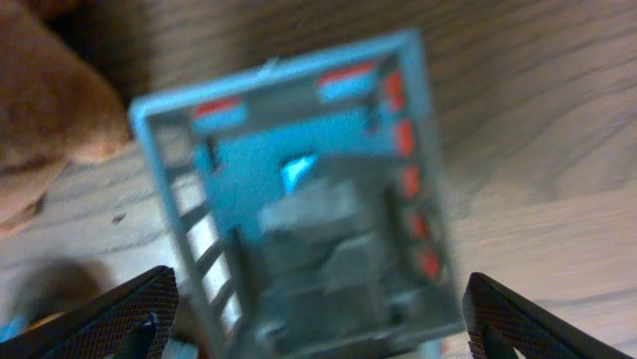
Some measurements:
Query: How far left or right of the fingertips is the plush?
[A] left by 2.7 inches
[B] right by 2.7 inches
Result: [A] left by 2.7 inches
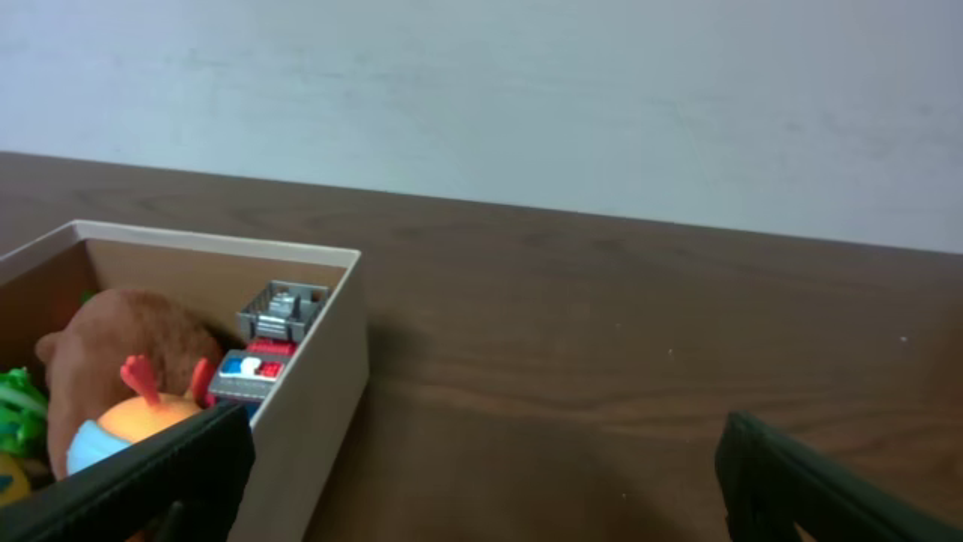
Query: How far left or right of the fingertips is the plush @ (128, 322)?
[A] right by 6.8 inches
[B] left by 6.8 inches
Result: [B] left by 6.8 inches
